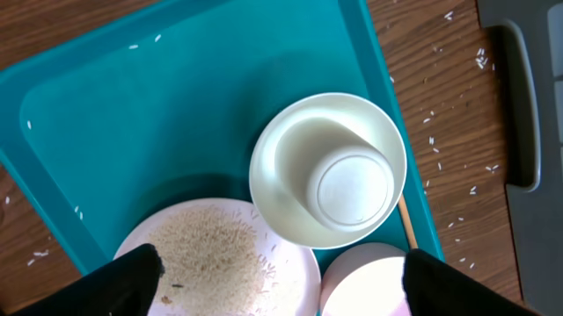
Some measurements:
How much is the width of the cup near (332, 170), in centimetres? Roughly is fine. Approximately 6 centimetres.
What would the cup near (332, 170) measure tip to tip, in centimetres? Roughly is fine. Approximately 8 centimetres.
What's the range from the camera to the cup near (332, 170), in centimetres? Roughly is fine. Approximately 17 centimetres.
